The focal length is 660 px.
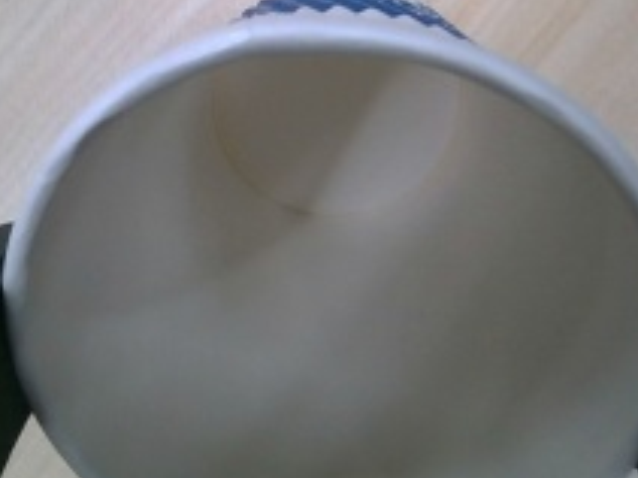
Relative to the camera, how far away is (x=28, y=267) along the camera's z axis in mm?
73

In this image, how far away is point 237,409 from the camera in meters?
0.099

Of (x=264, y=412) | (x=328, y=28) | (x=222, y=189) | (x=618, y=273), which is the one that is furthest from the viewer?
(x=222, y=189)

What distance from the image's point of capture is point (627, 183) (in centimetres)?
6.8

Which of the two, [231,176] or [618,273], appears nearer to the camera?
[618,273]

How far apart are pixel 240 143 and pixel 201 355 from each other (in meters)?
0.053

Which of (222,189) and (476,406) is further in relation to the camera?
(222,189)

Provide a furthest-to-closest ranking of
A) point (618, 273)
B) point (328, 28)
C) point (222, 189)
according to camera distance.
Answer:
1. point (222, 189)
2. point (618, 273)
3. point (328, 28)

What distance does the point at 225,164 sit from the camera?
0.450 ft

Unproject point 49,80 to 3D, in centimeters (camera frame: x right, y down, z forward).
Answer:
(-7.0, -4.2, 16.3)

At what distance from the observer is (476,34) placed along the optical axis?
0.168 meters

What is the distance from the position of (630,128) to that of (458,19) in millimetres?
51

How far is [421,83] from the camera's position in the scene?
0.130m

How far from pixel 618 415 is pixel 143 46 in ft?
0.441

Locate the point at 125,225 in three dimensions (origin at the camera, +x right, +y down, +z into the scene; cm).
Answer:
(-2.9, -0.2, 9.6)

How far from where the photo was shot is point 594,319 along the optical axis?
8.5 cm

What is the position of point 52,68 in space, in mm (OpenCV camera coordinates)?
(-70, -45, 163)

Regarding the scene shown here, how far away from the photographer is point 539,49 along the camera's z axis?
6.66 inches

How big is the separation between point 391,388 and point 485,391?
0.014m

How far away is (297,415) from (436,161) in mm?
60

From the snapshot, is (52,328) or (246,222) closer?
(52,328)

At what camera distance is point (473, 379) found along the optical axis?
9.8 centimetres
